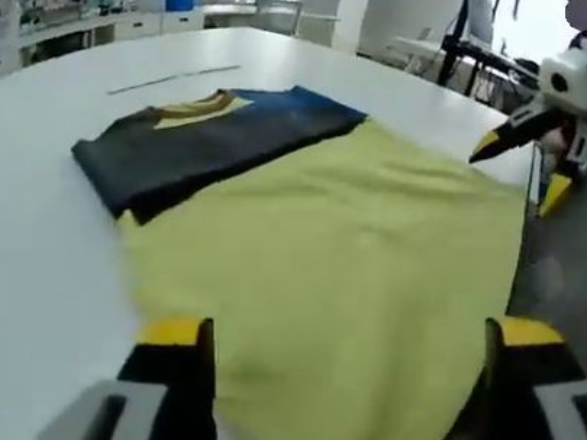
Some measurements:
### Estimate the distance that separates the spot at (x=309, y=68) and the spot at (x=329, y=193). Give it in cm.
47.1 cm.

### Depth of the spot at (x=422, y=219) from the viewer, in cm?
24.7 cm.

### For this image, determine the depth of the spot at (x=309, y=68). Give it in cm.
61.6 cm.

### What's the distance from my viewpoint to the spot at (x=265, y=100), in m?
0.407 m.

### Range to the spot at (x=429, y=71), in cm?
207.9 cm.

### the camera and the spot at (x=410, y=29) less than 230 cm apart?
No.

